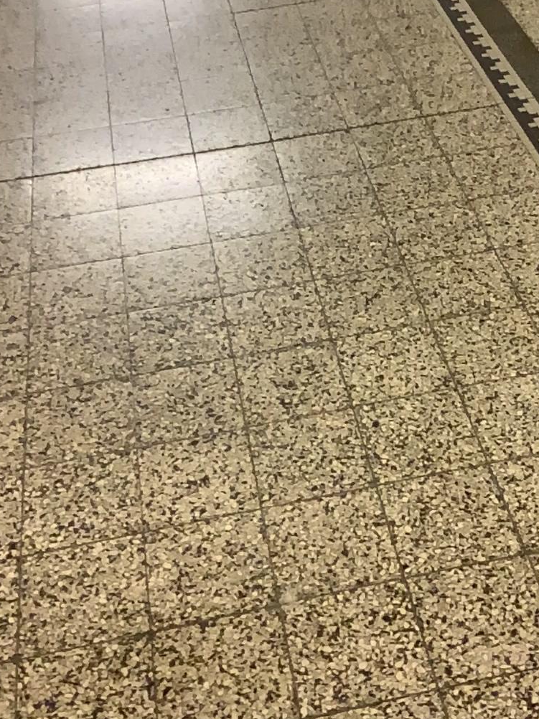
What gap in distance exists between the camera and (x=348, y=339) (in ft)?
7.54

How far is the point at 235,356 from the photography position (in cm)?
230

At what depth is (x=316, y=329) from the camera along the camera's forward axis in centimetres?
233

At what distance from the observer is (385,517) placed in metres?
1.95

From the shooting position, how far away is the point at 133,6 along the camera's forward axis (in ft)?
11.8

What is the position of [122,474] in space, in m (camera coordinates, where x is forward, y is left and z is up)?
(2.09, 0.26, -0.20)

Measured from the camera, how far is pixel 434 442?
2.06 m

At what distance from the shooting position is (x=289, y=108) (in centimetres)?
302

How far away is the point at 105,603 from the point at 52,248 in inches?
40.3

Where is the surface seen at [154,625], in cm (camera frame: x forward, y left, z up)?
(183, 18, -41)

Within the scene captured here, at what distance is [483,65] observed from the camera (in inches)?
123

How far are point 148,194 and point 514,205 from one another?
0.87 meters

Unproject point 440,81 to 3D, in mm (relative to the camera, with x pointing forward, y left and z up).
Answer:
(3070, -465, 759)

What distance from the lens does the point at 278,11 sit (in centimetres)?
349
